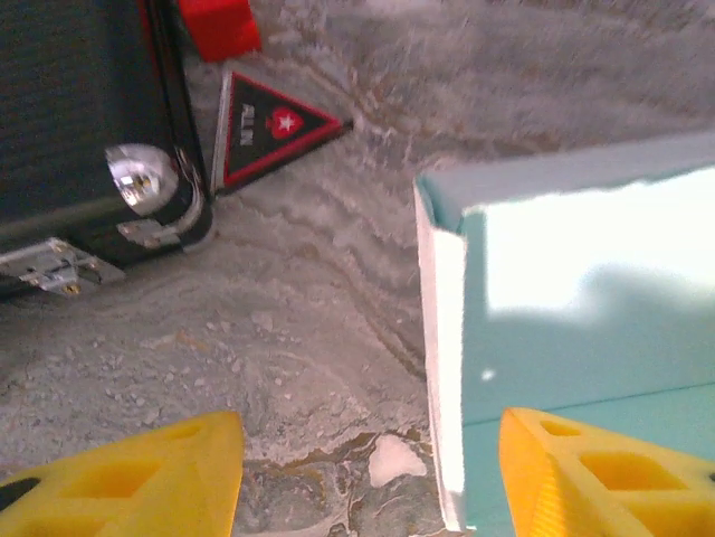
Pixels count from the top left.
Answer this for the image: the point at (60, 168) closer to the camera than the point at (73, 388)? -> Yes
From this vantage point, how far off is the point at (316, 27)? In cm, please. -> 22.2 cm
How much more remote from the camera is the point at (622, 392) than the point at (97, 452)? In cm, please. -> 9.8 cm
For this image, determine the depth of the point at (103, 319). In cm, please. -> 18.3 cm
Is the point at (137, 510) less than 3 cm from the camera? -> No
